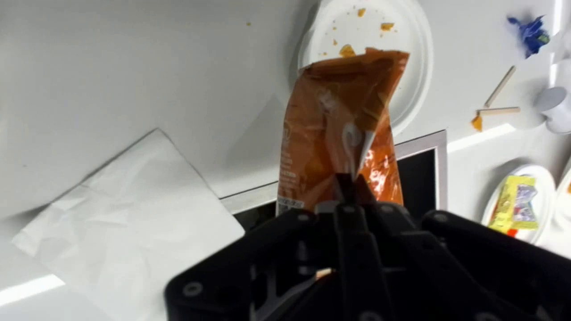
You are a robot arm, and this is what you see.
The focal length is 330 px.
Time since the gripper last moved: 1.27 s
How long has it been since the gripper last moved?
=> It has been 1.27 s since the gripper last moved.
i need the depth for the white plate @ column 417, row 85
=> approx. 33.0 cm
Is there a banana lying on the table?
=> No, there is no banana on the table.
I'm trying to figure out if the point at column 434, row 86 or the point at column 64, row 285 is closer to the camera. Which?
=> the point at column 64, row 285
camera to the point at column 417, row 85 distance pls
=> approx. 33.0 cm
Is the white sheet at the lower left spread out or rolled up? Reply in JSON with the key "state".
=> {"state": "spread out"}
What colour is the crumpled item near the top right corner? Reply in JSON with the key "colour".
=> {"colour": "blue"}
